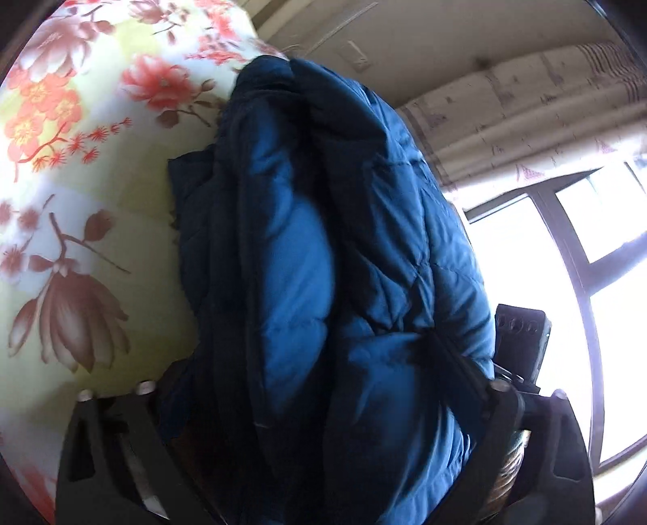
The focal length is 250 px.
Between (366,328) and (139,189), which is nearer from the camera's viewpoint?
(366,328)

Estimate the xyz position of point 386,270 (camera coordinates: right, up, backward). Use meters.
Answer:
(0.022, -0.001, -0.088)

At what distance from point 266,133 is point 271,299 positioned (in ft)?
0.23

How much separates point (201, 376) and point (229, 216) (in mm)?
65

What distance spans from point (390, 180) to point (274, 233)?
5.0 centimetres

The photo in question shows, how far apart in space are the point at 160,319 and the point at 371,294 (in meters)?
0.10

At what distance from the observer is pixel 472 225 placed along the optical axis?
112.8 cm

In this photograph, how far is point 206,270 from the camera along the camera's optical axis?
0.10 metres

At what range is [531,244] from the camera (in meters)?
0.87

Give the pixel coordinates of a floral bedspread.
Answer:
(81, 242)

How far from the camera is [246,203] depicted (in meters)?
0.09

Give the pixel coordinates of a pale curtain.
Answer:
(526, 101)

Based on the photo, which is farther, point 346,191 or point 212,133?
point 212,133

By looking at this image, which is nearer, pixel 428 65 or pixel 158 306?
pixel 158 306

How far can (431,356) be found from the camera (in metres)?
0.09

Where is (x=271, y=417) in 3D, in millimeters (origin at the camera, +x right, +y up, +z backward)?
(-17, -46, -66)

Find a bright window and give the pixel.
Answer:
[565, 283]

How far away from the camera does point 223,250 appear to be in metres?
0.09

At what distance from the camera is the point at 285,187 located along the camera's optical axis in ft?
0.29

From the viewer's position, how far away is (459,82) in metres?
0.74
